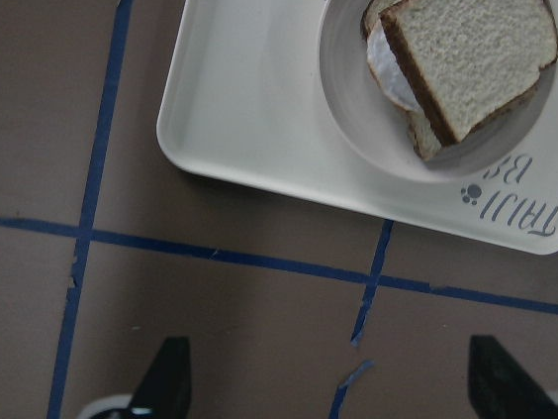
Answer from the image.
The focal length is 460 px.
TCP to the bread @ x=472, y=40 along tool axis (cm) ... 16.6
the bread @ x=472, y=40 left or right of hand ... right
